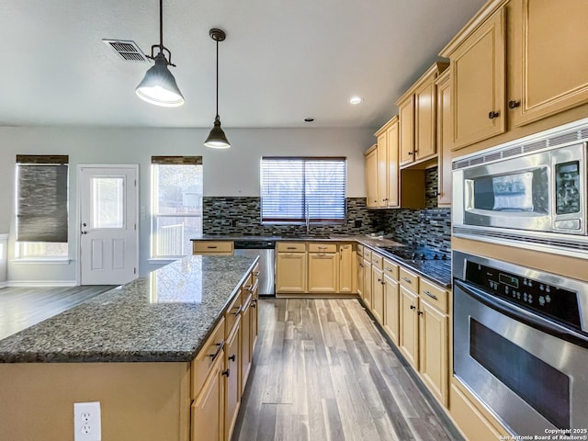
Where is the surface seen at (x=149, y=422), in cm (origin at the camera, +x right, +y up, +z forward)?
(-43, -60, 77)

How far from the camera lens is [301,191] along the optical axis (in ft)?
14.7

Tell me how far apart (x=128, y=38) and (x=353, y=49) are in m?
1.93

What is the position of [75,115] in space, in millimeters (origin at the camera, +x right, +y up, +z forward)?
(-3285, 1584, 3916)

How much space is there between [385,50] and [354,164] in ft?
7.32

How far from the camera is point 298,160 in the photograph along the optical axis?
177 inches

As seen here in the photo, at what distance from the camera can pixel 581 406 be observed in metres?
0.83

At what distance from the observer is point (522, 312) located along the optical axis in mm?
1027

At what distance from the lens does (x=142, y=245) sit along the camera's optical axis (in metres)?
4.49

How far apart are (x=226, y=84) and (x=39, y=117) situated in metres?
3.31

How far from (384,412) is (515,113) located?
1842 mm

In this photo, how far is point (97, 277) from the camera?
14.7 ft

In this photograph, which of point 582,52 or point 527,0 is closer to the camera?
point 582,52

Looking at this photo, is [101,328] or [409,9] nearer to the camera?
[101,328]

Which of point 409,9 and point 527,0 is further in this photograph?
point 409,9

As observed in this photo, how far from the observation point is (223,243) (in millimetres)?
3896

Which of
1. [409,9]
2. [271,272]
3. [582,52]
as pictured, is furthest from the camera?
[271,272]

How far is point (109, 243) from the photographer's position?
4.47 m

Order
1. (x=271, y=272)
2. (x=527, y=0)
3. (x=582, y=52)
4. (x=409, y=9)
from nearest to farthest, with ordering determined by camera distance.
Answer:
1. (x=582, y=52)
2. (x=527, y=0)
3. (x=409, y=9)
4. (x=271, y=272)

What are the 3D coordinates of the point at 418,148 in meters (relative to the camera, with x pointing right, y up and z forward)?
(1.16, 0.67, 2.43)

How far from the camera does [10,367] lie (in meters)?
0.76

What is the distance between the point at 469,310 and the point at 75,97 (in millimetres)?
4670

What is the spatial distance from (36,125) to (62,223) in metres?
1.70
